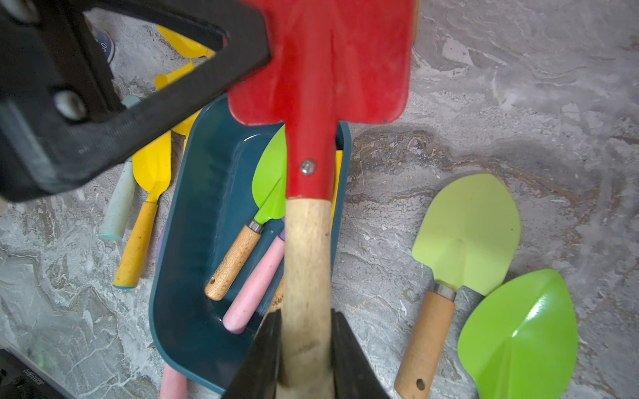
Of the statements the pale green shovel at 467,234 is nearer or the yellow-handled shovel at 152,165 is nearer, regarding closeness to the lens, which one holds?
the pale green shovel is nearer
If the red shovel at 311,165 had been mistakenly moved to exactly where the yellow-handled shovel at 152,165 is, which way would it need to go back in the image, right or left?
right
Does reaching the bright green shovel at 522,335 with the camera take a longer move than reaching the yellow-handled shovel at 152,165?
no
Is the storage box at 194,224 closer to the left or right edge of the photo?
left
If the wrist rolled 180 degrees so the camera is upside down, would the pale green shovel at 467,234 show up to the left or right of the red shovel at 311,165?
left
With a left-right mirroring error, which side of the gripper would the pale green shovel at 467,234 show up on in the camera image, left or right?
left
